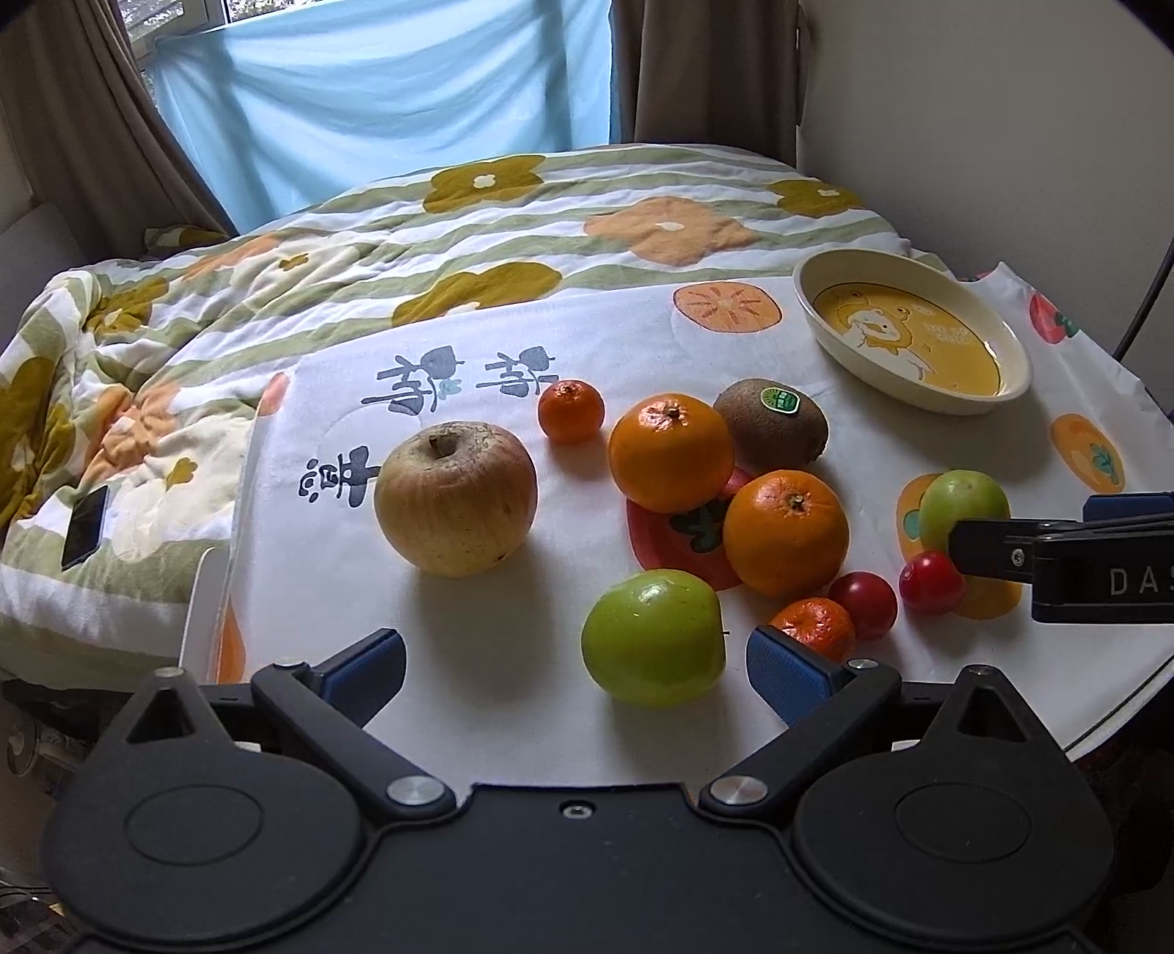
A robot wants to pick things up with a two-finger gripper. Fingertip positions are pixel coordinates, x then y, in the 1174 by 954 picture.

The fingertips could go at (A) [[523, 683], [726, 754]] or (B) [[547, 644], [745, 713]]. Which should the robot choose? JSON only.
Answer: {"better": "B", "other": "slips"}

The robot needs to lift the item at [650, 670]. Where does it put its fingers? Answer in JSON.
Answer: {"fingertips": [[560, 640], [745, 667]]}

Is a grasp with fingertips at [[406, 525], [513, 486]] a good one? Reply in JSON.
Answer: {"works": false, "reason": "too_narrow"}

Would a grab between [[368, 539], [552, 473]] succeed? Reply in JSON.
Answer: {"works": true}

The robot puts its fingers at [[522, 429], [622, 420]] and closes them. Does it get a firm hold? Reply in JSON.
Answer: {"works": true}

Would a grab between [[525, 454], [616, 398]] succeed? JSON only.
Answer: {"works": true}

